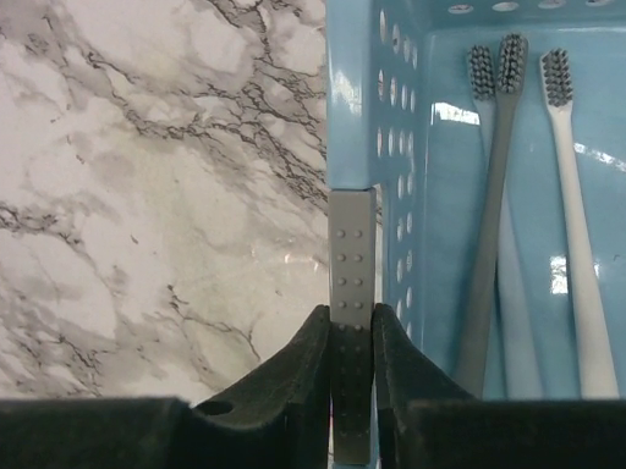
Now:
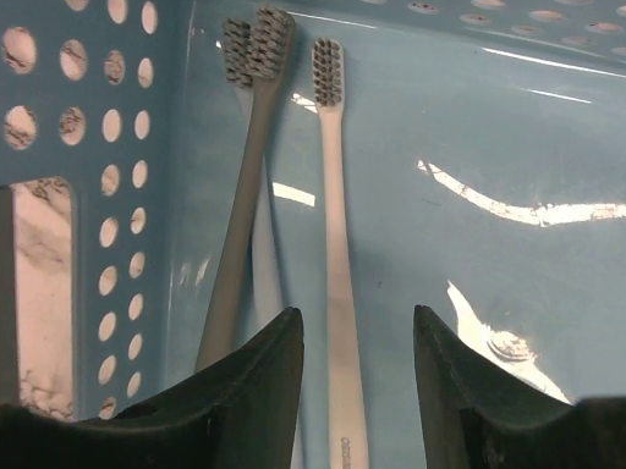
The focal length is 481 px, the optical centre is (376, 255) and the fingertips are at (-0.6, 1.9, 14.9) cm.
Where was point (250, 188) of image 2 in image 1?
[494, 185]
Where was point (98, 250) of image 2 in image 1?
[396, 244]
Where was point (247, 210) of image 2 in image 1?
[493, 204]
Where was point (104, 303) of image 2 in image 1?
[398, 289]
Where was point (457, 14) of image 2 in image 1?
out of view
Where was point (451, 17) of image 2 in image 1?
out of view
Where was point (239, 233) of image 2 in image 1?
[494, 221]
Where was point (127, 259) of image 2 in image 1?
[406, 255]
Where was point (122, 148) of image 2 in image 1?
[404, 162]
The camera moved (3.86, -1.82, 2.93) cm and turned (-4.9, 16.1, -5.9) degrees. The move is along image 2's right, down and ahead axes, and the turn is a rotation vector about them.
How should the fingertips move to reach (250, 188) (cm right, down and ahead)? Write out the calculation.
In image 1: (494, 185)
Lens distortion: small
With the camera's turn undone = (494, 185) rotated by (4.9, -16.1, 5.9) degrees = (366, 150)
Shift in x = 366 − 250 = 116 px
Pixels from centre = 366 − 376 = -10 px
Depth = (focal length × move right − pixels from centre × move ahead) / shift = (481 × 3.86 − (-10) × 2.93) / 116 = (1856.66 − (-29.3)) / 116 = 1885.96 / 116 = 16.3 cm
Right of the camera = (x − centre x) × depth / focal length = (250 − 376) × 16.3 / 481 = -4.3 cm
Down from the camera = (y − centre y) × depth / focal length = (188 − 255) × 16.3 / 481 = -2.3 cm
From the fingertips = (right, down, depth) − fingertips = (-4.3, -2.3, 16.3) − (-0.6, 1.9, 14.9) = (-3.7, -4.2, 1.4) cm
Would closing now pinch that exact spot? no
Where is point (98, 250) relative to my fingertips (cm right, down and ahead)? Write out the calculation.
In image 1: (396, 244)
Lens distortion: small
With the camera's turn undone = (396, 244) rotated by (4.9, -16.1, 5.9) degrees = (262, 197)
Shift in x = 262 − 98 = 164 px
Pixels from centre = 262 − 376 = -114 px
Depth = (focal length × move right − pixels from centre × move ahead) / shift = (481 × 3.86 − (-114) × 2.93) / 164 = (1856.66 − (-334.02)) / 164 = 2190.68 / 164 = 13.4 cm
Right of the camera = (x − centre x) × depth / focal length = (98 − 376) × 13.4 / 481 = -7.7 cm
Down from the camera = (y − centre y) × depth / focal length = (250 − 255) × 13.4 / 481 = -0.1 cm
From the fingertips = (right, down, depth) − fingertips = (-7.7, -0.1, 13.4) − (-0.6, 1.9, 14.9) = (-7.1, -2.0, -1.5) cm
Would closing now pinch that exact spot? no
